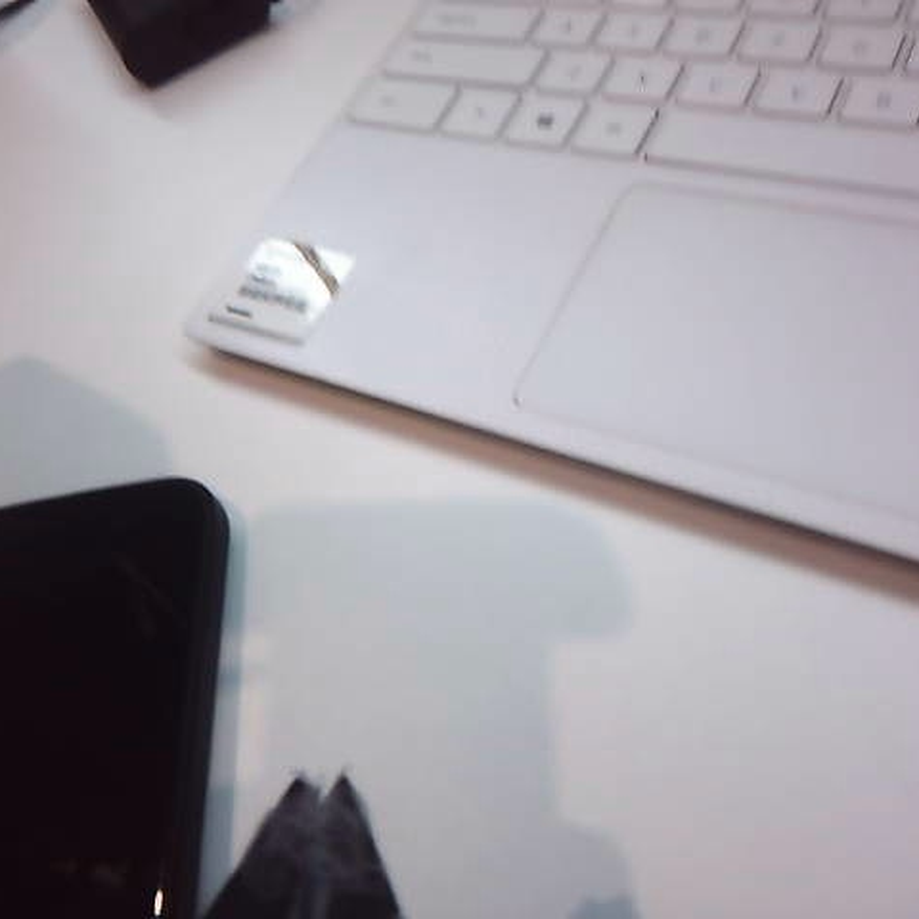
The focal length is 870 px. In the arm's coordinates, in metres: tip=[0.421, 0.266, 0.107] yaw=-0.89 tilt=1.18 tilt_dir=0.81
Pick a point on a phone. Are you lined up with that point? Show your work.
Phone: pixel (23, 774)
Going straight down, the gripper lands at: (456, 891)
Gap right in the picture: about -0.082 m
Gap up in the picture: about 0.020 m
Picture right, in the arm's axes = (cos(yaw), sin(yaw)) = (cos(-0.89), sin(-0.89)) = (0.629, -0.777)
Picture up, in the arm's axes = (-sin(yaw), cos(yaw)) = (0.777, 0.629)
Move = gap right * picture right + gap up * picture up = -0.082 * (0.629, -0.777) + 0.020 * (0.777, 0.629) = (-0.036, 0.076) m
New position = tip + move = (0.421, 0.266) + (-0.036, 0.076) = (0.385, 0.342) m
Length of the move = sqrt((-0.036)^2 + 0.076^2) = 0.084 m
Lined up (within 0.02 m)? 0.084 >= 0.02, so no
